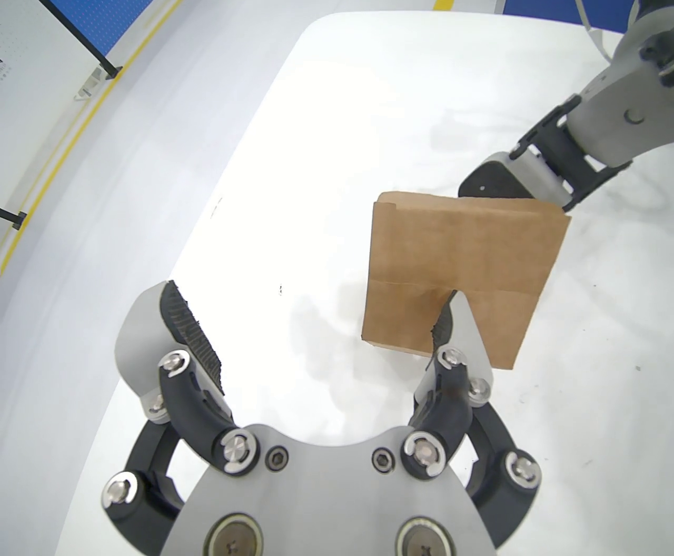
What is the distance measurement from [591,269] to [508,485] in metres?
0.231

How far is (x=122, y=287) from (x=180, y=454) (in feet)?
4.299

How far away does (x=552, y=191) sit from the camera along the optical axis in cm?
12.4

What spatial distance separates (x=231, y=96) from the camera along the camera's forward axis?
1443 mm

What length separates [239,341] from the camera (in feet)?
0.846

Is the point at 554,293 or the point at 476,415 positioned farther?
the point at 554,293

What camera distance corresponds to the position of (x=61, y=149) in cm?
178.2

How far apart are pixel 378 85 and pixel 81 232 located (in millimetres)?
1896

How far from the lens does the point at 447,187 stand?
24.8 centimetres

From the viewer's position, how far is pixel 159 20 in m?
2.077

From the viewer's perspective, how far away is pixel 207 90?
152.3cm

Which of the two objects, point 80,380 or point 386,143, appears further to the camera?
point 80,380

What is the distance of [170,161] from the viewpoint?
4.593ft

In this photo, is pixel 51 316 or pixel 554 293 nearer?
pixel 554 293

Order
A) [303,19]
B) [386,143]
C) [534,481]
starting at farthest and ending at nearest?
[303,19], [386,143], [534,481]

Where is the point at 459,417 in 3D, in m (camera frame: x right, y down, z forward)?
(0.036, 0.036, 0.067)

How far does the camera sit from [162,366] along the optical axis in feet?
0.245

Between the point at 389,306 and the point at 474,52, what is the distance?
359 mm

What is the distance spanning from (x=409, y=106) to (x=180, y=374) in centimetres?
34.5

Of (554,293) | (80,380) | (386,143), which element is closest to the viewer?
(554,293)

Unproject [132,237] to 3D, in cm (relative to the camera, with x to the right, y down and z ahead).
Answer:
(-104.0, -24.9, 129.6)

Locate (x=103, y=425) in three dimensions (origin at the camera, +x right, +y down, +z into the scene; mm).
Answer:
(-258, 161, 270)

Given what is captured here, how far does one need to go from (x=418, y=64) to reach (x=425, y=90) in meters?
0.047
